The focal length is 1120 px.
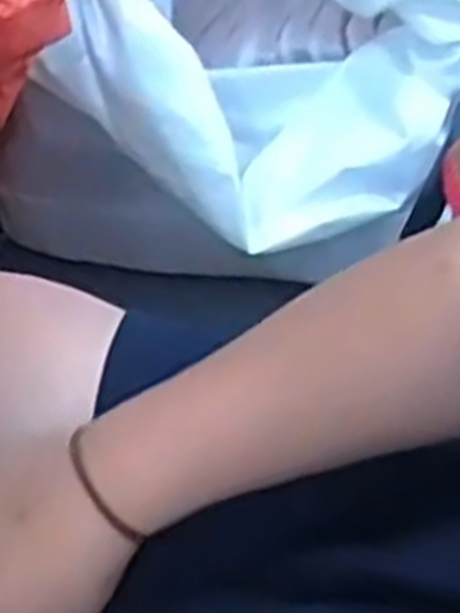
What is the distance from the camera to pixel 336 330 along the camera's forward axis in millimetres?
494

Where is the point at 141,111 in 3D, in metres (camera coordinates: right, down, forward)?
(-0.076, -0.168, 0.952)

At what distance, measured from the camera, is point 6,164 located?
3.789ft

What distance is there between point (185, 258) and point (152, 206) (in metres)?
0.087

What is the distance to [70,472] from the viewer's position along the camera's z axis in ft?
1.658

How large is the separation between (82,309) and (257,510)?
21.6 centimetres

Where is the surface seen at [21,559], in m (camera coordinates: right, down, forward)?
(-0.094, 0.113, 0.515)

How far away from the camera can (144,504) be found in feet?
1.644

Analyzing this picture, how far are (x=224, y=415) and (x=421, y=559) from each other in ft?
0.432

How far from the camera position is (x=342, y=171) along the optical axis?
1008mm

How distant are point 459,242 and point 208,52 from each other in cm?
60.5

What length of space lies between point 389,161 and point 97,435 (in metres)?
0.567

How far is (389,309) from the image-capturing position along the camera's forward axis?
48.7 cm

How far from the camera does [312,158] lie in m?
1.010

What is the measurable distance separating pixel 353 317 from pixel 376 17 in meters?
0.663

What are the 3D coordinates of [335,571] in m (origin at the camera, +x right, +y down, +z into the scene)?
(0.040, 0.101, 0.452)

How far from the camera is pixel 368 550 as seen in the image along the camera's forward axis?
0.447 m

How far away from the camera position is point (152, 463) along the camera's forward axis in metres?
0.504
